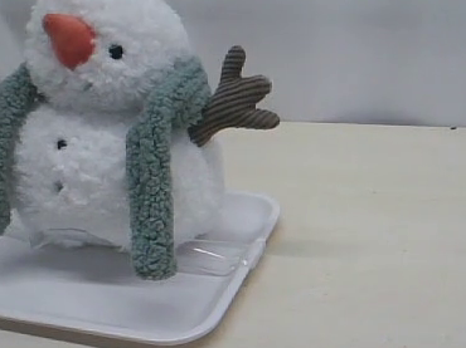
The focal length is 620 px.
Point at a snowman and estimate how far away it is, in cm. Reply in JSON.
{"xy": [92, 143], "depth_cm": 39.2}
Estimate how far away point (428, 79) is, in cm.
68.3
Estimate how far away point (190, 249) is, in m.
0.483
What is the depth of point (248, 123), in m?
0.424
